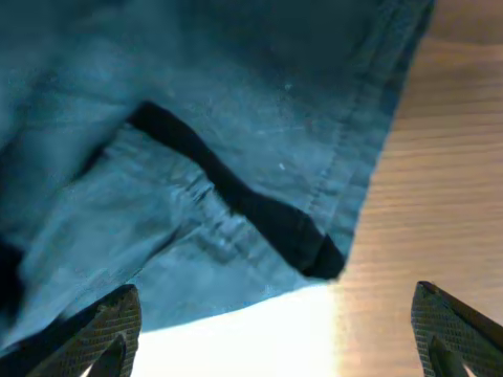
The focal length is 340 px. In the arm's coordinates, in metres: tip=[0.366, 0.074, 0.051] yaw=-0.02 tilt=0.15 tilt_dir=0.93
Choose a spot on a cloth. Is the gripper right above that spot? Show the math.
Cloth: at (166, 126)
Spot straight below the gripper: (261, 221)
Error right in the image ≈ -0.039 m
Error up in the image ≈ 0.043 m
Image right, in the arm's axes = (cos(yaw), sin(yaw)) = (cos(-0.02), sin(-0.02)) = (1.000, -0.020)
Image up, in the arm's axes = (-sin(yaw), cos(yaw)) = (0.020, 1.000)
Move = error right × image right + error up × image up = -0.039 × (1.000, -0.020) + 0.043 × (0.020, 1.000) = (-0.038, 0.044) m
Target = tip + move = (0.366, 0.074) + (-0.038, 0.044) = (0.328, 0.118) m
Length of the move = √((-0.038)² + 0.044²) = 0.058 m
Lined up (within 0.02 m)? 0.058 ≥ 0.02, so no
